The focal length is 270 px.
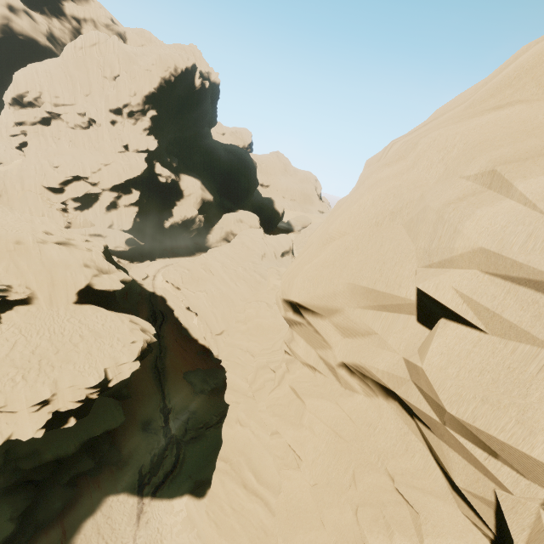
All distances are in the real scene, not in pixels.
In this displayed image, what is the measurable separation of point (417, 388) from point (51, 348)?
22719mm

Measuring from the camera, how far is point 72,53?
65.3 meters

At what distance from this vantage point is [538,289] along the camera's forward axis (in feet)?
9.04

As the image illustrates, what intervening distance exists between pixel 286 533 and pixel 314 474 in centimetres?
200

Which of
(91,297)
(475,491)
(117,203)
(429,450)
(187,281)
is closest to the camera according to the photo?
(475,491)

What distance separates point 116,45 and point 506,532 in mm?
93197

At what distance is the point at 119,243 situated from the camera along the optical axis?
55.9m

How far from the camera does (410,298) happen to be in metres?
4.58

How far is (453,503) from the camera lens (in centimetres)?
438

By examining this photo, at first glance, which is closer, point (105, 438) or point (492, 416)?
point (492, 416)

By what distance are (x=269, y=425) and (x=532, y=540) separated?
11.0m

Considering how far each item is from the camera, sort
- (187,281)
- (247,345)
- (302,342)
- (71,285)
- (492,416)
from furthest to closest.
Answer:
(187,281) → (71,285) → (247,345) → (302,342) → (492,416)

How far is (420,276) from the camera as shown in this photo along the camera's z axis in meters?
4.12

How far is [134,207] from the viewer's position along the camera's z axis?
57.5 m

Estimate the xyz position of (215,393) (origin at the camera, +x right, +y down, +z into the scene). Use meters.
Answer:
(-8.27, 17.85, 39.81)

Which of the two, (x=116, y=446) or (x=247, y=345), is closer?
(x=247, y=345)

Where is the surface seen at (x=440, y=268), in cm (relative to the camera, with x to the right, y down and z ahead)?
(244, -6, 393)

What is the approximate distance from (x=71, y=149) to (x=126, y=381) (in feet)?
175

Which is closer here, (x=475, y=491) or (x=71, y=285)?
(x=475, y=491)

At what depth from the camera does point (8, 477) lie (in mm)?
21688

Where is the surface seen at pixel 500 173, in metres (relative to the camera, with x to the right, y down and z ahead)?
(2.87, -1.23, 3.42)

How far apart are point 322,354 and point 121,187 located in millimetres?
61609

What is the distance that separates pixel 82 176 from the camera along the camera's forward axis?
5381cm
